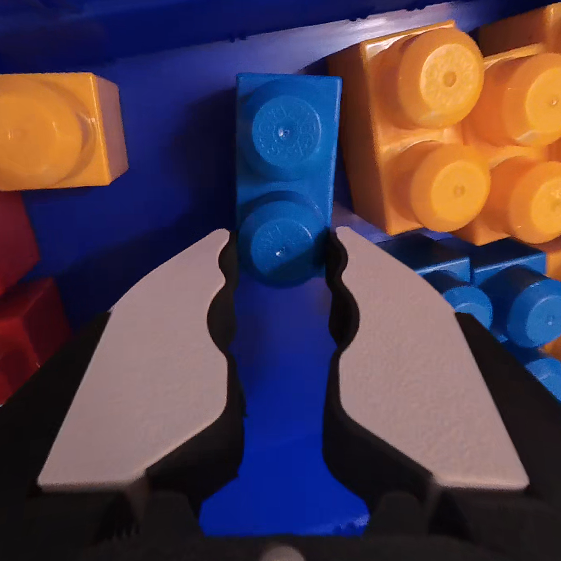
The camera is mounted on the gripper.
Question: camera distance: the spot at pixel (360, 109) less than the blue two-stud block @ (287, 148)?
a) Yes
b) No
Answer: b

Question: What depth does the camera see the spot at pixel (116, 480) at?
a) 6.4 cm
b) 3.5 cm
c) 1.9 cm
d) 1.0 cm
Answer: a

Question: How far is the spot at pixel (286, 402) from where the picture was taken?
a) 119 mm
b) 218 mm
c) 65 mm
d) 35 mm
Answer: b

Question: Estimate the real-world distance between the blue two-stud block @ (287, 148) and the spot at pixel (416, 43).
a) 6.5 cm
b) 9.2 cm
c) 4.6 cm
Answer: c

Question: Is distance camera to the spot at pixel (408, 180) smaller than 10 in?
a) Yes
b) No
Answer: a

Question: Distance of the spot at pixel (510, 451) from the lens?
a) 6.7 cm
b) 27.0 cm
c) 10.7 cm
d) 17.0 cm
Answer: a

